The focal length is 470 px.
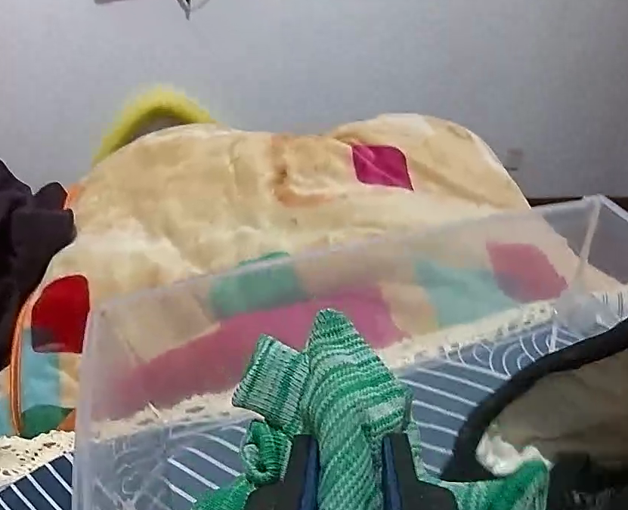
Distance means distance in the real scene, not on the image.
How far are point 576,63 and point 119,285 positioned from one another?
5.998 feet

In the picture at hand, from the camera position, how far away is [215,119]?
4.481 ft

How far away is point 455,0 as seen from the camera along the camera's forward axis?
1.330 meters

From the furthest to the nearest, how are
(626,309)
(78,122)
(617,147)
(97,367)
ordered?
(617,147) > (78,122) > (626,309) > (97,367)

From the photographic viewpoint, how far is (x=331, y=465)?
102mm

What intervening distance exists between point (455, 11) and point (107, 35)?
1.070 metres

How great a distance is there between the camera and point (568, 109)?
1.656 m

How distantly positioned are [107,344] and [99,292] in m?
0.339

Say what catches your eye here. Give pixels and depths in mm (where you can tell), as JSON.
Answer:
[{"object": "beige plush blanket", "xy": [280, 185], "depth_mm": 605}, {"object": "clear plastic box", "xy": [174, 313]}, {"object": "green knitted cloth", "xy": [348, 404], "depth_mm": 112}]

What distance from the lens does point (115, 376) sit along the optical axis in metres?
0.161

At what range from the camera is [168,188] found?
1.943 ft

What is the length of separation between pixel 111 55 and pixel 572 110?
1.705 m

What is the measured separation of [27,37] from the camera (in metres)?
1.048

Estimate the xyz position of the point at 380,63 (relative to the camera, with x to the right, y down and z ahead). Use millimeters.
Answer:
(199, -626, 1402)

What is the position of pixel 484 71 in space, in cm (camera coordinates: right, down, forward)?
(58.5, -67.8, 149.5)

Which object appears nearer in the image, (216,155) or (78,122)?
(216,155)

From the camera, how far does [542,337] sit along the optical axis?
0.235 meters

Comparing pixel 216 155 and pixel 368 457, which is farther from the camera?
pixel 216 155
